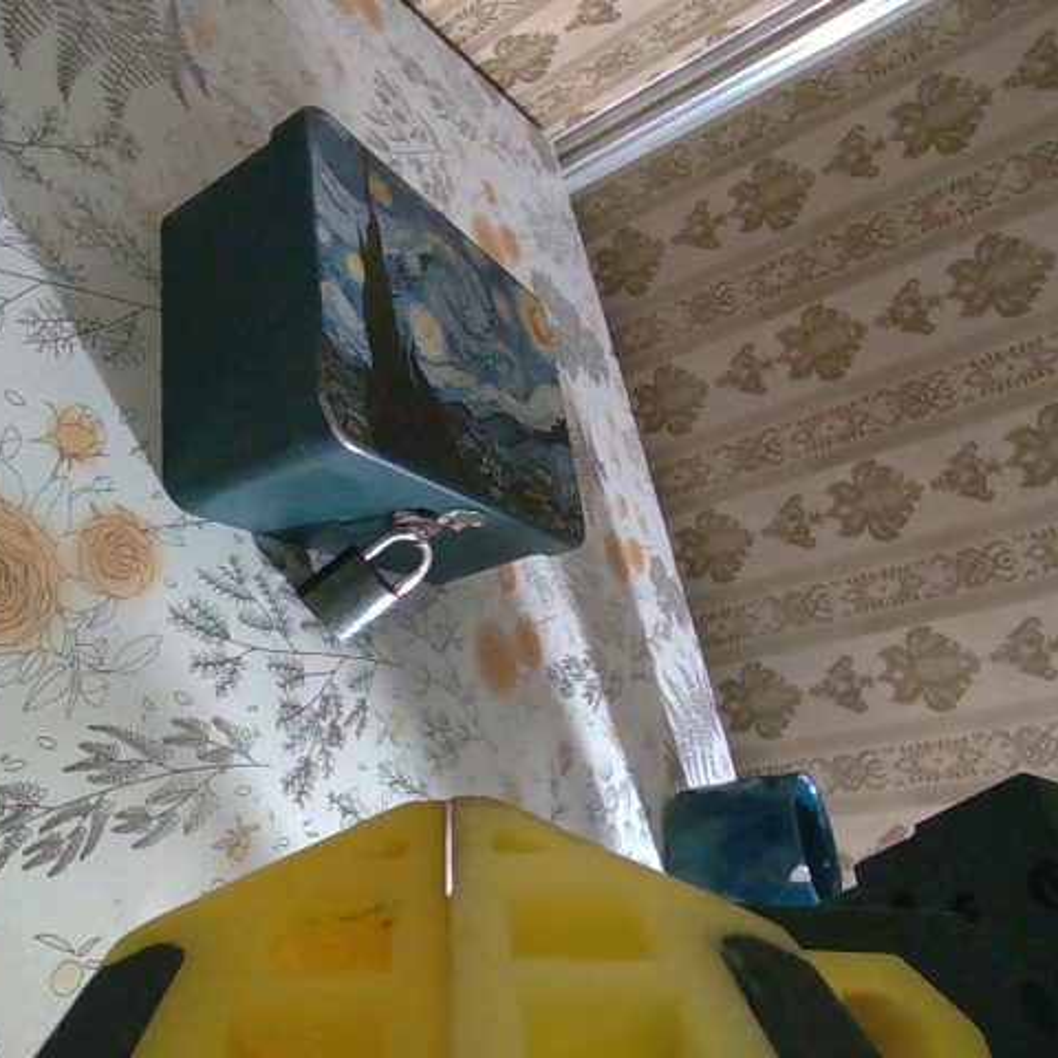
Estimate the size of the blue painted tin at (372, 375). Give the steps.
Actual size ≈ 14.5 cm
Endpoints: (372, 153), (372, 547)
Apparent size = 547 - 153 = 394 px
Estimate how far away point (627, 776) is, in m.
0.526
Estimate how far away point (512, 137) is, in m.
0.707
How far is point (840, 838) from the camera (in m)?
0.712
